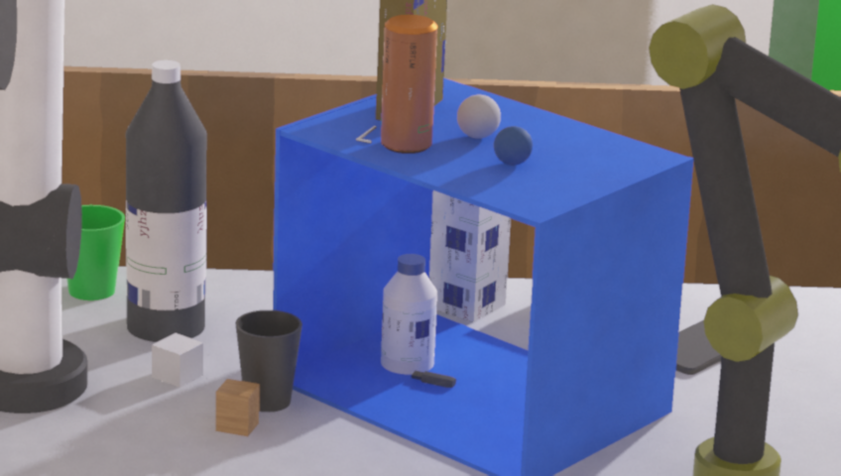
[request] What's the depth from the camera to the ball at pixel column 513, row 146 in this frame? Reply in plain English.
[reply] 2.63 m, roughly.
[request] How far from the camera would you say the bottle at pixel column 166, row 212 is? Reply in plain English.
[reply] It's about 2.85 m away.
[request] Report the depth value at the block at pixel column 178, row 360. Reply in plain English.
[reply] It's about 2.80 m away.
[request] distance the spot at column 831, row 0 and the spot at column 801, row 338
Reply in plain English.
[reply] Approximately 1.73 m.
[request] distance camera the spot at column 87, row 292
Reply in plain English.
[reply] About 3.00 m.
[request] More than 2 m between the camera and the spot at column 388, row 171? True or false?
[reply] True
